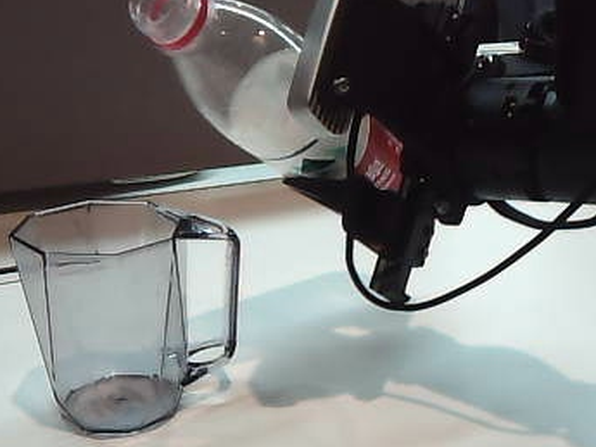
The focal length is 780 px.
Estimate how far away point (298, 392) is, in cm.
44.9
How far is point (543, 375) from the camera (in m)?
0.472
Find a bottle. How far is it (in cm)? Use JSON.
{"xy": [230, 50], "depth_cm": 36.7}
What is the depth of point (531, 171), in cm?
36.0
